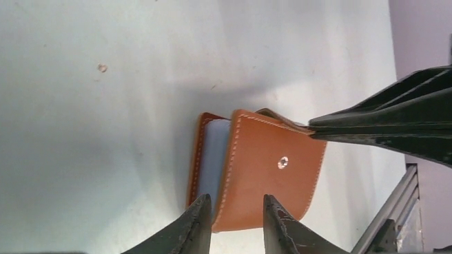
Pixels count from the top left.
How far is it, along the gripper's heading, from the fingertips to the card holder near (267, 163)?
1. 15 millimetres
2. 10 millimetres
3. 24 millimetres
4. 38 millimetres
4
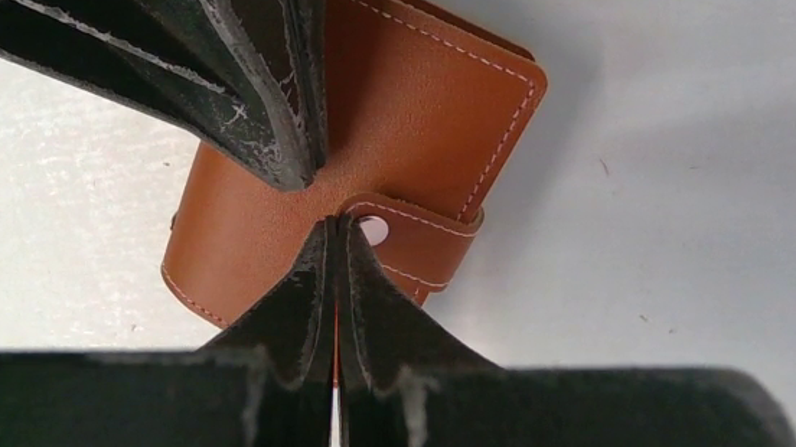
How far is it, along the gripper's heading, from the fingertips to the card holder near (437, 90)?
20 millimetres
